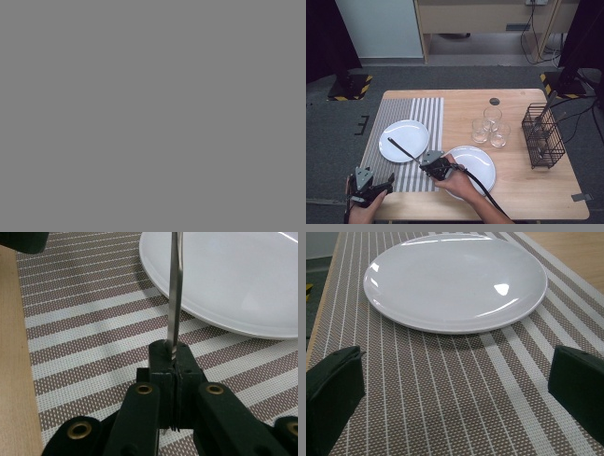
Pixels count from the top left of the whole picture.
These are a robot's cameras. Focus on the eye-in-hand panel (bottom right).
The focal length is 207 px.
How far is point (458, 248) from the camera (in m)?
0.29
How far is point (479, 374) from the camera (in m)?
0.16
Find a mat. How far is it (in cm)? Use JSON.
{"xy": [436, 388], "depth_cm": 15.5}
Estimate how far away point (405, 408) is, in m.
0.15
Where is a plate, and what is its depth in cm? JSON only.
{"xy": [455, 281], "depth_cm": 24.2}
